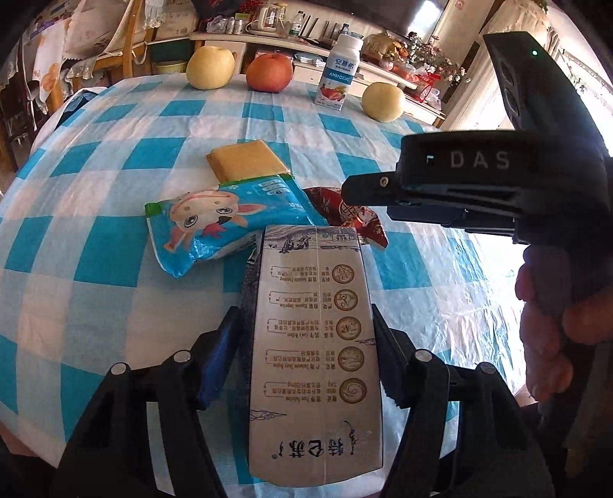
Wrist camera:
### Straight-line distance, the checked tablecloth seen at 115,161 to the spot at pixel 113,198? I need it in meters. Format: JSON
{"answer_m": 0.057}

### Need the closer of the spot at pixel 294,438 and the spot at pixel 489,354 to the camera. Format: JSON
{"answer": "spot at pixel 294,438"}

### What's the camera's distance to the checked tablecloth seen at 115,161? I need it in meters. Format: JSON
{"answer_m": 0.163}

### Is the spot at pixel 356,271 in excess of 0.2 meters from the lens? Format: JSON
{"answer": false}

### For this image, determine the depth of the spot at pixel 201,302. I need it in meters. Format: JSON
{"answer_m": 0.125}

